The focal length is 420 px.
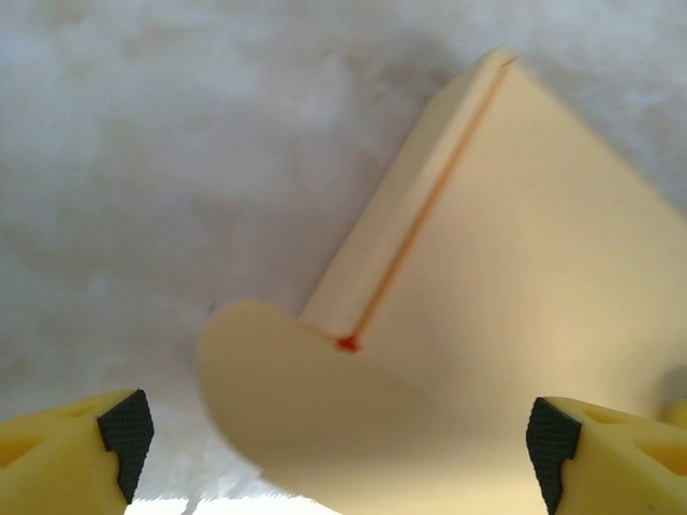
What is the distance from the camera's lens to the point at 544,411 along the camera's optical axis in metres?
0.089

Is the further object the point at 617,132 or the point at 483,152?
the point at 617,132

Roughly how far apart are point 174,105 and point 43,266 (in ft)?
0.210

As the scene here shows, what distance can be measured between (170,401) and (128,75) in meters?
0.105

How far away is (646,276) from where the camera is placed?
0.143 metres

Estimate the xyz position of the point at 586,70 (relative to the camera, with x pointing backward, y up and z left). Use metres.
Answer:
(-0.195, 0.089, -0.117)

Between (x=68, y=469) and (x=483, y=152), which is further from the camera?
(x=483, y=152)

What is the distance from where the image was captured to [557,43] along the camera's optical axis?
190 millimetres

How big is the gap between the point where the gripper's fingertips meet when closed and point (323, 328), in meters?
0.028

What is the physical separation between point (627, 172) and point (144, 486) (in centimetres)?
18.8

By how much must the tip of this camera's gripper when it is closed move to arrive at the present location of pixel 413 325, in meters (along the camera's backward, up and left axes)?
(-0.024, 0.016, -0.021)

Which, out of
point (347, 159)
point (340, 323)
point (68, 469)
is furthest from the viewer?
point (347, 159)

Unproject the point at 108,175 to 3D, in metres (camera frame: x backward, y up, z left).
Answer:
(-0.131, 0.027, 0.071)

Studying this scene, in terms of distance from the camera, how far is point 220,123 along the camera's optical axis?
0.142 meters

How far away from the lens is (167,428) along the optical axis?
132mm

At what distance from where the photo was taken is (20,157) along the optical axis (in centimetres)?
12.4

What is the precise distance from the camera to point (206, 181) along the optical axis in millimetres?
140

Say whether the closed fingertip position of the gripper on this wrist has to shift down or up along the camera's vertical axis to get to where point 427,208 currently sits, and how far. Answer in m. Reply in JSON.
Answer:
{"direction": "up", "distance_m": 0.049}

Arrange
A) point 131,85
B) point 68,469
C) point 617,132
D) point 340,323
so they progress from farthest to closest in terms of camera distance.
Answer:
point 617,132 > point 131,85 > point 340,323 > point 68,469

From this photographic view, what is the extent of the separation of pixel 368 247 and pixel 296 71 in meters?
0.074

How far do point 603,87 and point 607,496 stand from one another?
0.195 m

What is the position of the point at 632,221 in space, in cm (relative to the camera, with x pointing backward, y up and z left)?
(-14.2, 1.3, -10.1)

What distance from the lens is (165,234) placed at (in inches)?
5.31

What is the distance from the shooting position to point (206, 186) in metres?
0.140

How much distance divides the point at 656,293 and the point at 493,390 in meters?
0.072

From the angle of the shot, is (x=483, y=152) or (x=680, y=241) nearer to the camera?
(x=483, y=152)

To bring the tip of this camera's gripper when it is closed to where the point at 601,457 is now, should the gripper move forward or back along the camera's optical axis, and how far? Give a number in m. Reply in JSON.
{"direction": "back", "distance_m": 0.023}
